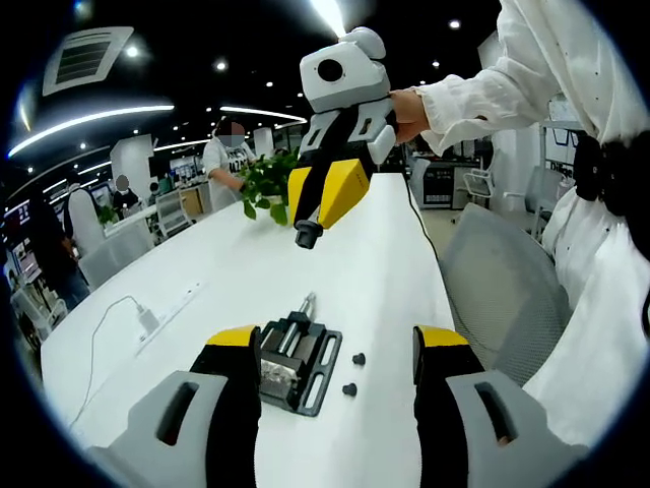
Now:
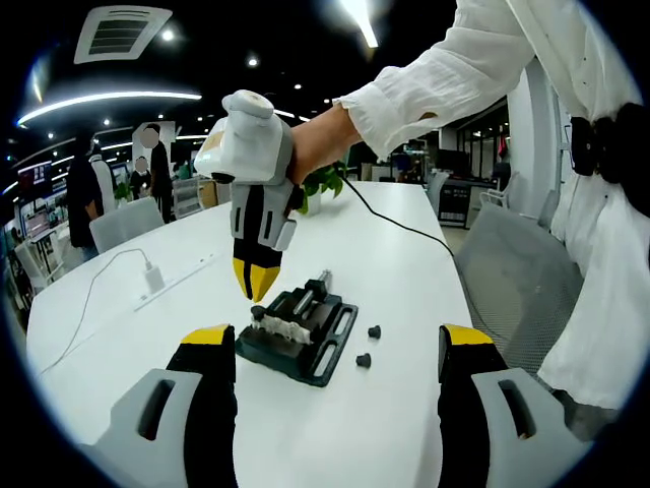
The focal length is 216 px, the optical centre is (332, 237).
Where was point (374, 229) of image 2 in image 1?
[356, 234]
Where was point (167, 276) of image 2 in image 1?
[159, 313]
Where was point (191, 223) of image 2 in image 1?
[175, 245]
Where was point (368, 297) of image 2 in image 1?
[351, 319]
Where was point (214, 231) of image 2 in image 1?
[198, 254]
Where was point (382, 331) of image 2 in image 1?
[366, 358]
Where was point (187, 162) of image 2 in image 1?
[167, 174]
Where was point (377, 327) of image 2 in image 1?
[361, 355]
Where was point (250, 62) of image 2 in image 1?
[218, 66]
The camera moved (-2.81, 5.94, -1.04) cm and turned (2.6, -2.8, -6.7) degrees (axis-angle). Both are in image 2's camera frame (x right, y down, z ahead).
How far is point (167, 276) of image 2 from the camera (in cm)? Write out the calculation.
Same point in image 1: (159, 313)
Lens distortion: too large to triangulate
Estimated depth ≈ 40.7 cm
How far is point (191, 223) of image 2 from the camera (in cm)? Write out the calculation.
Same point in image 1: (175, 245)
Lens distortion: too large to triangulate
Estimated depth ≈ 83.8 cm
